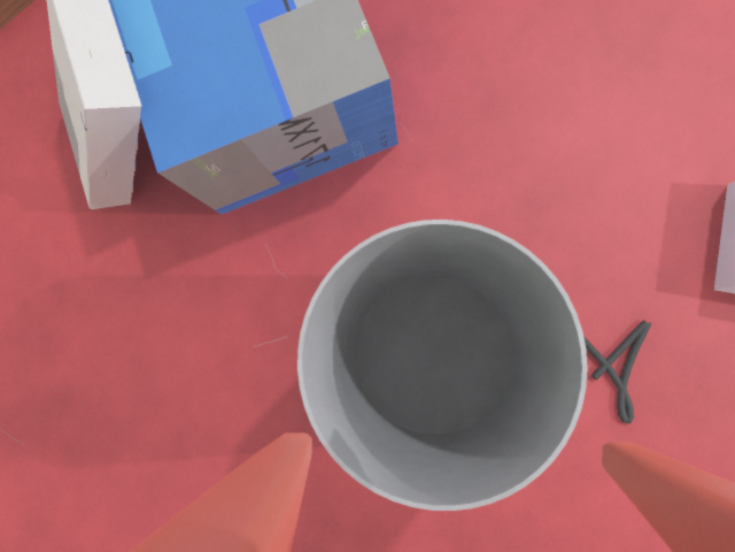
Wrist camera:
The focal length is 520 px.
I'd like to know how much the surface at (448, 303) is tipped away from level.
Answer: 0°
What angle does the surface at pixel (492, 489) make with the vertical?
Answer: 0°
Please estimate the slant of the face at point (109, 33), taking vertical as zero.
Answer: 56°
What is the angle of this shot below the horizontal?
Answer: 80°
